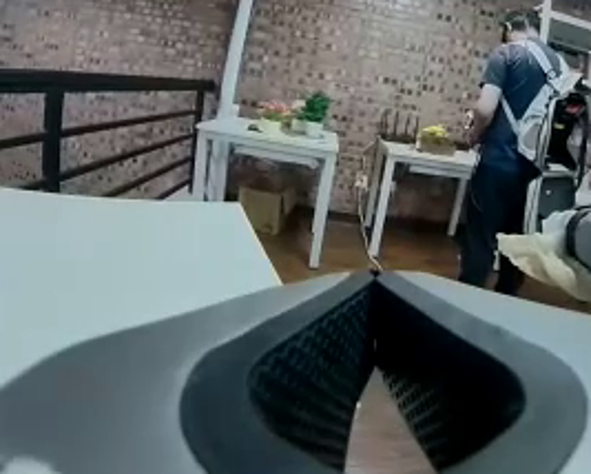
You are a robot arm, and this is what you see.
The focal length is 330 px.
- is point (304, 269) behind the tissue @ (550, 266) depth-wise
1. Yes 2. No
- 1.
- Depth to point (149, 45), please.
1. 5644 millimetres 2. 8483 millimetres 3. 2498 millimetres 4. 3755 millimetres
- 3.
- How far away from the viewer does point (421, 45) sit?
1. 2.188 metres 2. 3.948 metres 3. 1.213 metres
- 1.
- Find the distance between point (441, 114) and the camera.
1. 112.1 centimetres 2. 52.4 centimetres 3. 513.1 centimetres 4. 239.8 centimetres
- 4.
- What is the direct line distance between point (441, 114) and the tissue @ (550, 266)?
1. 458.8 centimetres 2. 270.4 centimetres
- 2.
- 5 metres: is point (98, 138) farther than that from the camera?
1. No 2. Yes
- 1.
